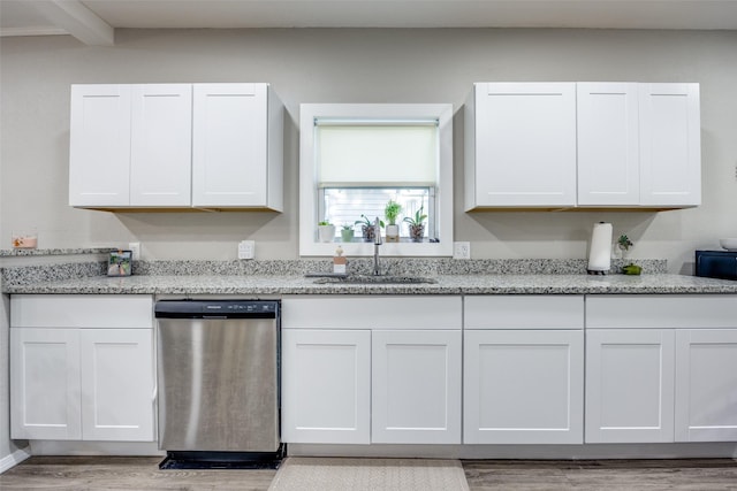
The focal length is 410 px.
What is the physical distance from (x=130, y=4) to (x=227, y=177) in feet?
4.02

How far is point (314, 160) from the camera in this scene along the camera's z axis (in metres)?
2.68

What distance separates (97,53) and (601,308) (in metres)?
3.39

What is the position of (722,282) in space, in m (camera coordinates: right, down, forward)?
(1.89, 0.20, 2.18)

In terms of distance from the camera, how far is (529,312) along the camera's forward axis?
2010mm

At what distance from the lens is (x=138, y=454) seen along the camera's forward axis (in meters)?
2.14

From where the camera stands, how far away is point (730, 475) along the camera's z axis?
198 cm

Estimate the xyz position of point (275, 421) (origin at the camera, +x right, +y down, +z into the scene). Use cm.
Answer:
(-45, 85, 197)

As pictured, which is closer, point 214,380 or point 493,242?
point 214,380

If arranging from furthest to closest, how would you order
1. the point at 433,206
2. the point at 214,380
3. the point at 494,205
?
the point at 433,206 > the point at 494,205 > the point at 214,380

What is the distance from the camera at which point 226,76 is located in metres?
2.66

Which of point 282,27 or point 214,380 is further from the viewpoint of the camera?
point 282,27

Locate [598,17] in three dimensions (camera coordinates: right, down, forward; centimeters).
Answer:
(142, -141, 253)

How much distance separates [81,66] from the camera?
2.68m

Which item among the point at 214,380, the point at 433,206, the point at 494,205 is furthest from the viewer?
the point at 433,206

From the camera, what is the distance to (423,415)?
202 cm

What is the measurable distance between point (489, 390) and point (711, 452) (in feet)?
4.07

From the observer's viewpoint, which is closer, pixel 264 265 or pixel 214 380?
pixel 214 380

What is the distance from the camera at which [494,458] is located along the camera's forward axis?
6.95ft

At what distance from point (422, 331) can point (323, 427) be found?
2.25ft

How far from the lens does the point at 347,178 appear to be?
272cm

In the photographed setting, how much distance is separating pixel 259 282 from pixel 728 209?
299 cm

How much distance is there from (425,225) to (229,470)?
70.6 inches
